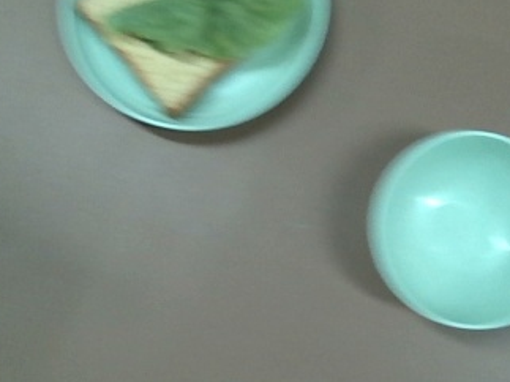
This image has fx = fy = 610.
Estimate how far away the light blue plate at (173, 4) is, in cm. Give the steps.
Actual size ≈ 21.0 cm
Edge pixels: (57, 4), (330, 4)
Size in pixels = 330 - 57 = 273 px
Distance from the camera = focal length * actual size / size in pixels = 610 * 21.0 / 273 = 46.9 cm
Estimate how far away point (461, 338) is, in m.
0.460
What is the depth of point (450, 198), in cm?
45.4
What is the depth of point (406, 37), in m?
0.479
